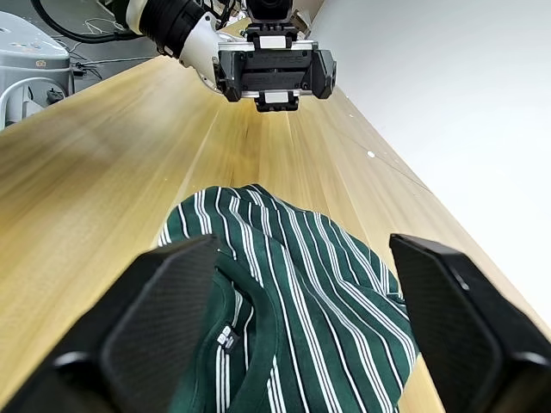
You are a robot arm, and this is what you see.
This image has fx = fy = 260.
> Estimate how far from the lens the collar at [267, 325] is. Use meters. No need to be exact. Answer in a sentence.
The collar at [267, 325] is at a depth of 0.20 meters.
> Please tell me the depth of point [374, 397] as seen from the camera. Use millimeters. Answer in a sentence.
Point [374, 397] has a depth from the camera of 193 millimeters.
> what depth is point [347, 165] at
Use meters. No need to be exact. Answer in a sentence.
Point [347, 165] sits 0.63 meters from the camera.
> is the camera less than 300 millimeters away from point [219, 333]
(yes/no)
yes
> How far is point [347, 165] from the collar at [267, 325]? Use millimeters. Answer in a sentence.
The vector from point [347, 165] to the collar at [267, 325] has a length of 504 millimeters.
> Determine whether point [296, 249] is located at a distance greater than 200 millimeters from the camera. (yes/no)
yes
